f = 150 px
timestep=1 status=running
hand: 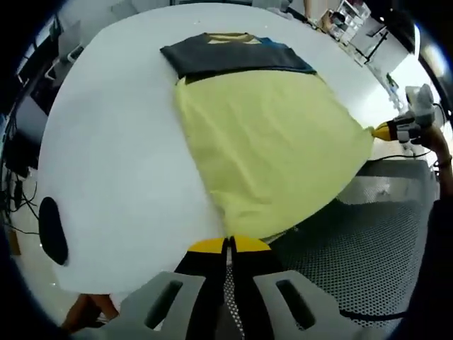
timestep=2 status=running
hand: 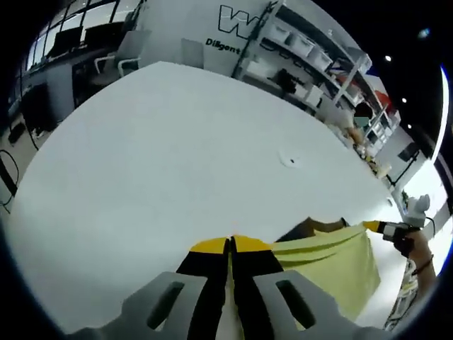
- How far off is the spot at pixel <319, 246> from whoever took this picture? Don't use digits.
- Six inches.
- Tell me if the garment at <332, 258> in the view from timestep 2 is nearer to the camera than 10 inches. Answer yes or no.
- Yes.
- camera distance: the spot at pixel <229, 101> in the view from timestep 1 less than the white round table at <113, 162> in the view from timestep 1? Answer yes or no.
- No.
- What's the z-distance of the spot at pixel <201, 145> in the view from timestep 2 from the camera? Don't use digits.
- Nine inches.
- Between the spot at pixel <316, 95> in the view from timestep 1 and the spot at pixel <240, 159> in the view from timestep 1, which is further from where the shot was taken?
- The spot at pixel <316, 95> in the view from timestep 1.
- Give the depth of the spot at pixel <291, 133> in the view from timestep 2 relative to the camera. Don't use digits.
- Seventeen inches.
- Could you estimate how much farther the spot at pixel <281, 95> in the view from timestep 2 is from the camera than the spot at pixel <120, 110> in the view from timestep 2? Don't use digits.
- Sixty-one inches.
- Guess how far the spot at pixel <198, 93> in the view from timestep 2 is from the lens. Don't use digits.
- Fifteen inches.
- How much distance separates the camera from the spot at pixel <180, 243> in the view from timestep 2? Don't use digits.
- Five inches.
